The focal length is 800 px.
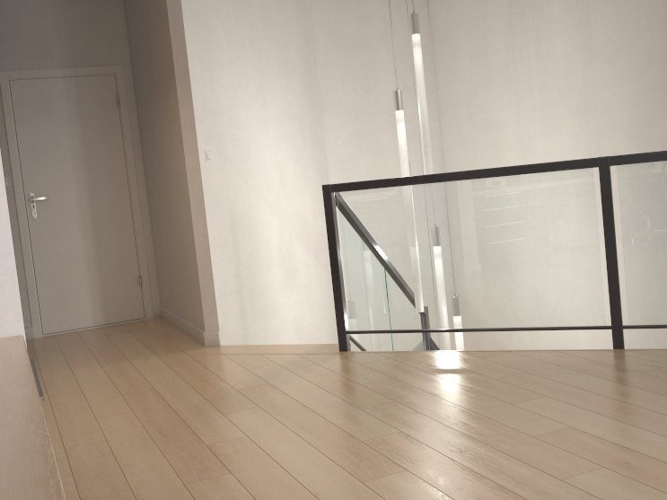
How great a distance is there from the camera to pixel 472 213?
174 inches

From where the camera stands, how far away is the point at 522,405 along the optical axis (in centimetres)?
345

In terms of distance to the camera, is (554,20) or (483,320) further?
(554,20)

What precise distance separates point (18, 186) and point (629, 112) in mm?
4601

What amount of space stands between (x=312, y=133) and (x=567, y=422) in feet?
14.2

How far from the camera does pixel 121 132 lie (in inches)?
257

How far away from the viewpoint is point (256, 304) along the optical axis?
5.81 m

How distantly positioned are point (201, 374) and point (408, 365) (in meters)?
1.19

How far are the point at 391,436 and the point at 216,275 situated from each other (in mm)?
2402

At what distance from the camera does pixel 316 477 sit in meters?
2.86

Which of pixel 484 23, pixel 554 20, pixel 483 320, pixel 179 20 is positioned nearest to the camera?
pixel 483 320

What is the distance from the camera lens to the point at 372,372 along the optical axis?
4219 mm

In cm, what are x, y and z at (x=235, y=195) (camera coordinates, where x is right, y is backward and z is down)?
(-70, -562, -39)

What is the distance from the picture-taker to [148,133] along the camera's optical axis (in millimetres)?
6233

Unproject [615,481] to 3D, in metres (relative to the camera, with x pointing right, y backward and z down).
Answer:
(0.90, -2.59, 0.74)

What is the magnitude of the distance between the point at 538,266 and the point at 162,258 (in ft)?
10.5

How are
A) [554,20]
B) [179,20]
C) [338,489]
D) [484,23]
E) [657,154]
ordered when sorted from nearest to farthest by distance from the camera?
[338,489]
[657,154]
[179,20]
[554,20]
[484,23]

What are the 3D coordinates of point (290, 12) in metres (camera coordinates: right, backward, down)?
(-0.37, -6.71, -2.02)

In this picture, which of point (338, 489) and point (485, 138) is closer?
point (338, 489)

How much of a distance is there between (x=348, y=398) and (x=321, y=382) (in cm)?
35

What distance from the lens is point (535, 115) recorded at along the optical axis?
642 centimetres

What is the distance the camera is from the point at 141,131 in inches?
256
